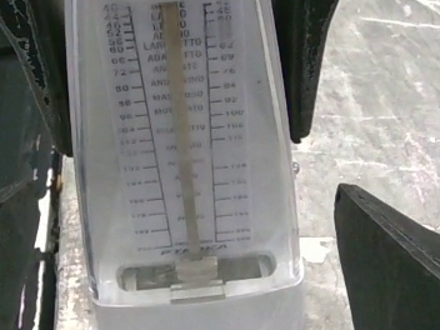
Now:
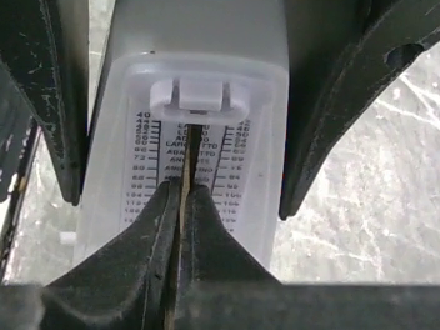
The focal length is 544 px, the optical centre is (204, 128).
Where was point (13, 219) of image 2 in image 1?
[56, 210]
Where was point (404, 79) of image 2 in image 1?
out of view
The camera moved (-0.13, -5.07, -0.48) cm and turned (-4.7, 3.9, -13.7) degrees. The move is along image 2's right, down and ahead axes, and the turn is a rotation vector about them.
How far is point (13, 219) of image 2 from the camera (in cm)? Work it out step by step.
Same point in image 1: (56, 210)
Lens distortion: small
Corrected for the turn = (56, 210) rotated by (4.7, -3.9, 13.7) degrees = (7, 124)
Shift in y = 124 - 219 = -95 px
Pixels from centre = 124 - 128 = -4 px
Depth = (focal length · move down - pixels from centre · move ahead) / shift = (544 · (-5.07) - (-4) · (-0.48)) / (-95) = (-2758.08 - 1.92) / (-95) = -2760 / (-95) = 29.1 cm
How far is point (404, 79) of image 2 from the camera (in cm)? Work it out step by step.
Same point in image 1: out of view, so can't triangulate
Depth by eye ≈ 35.8 cm
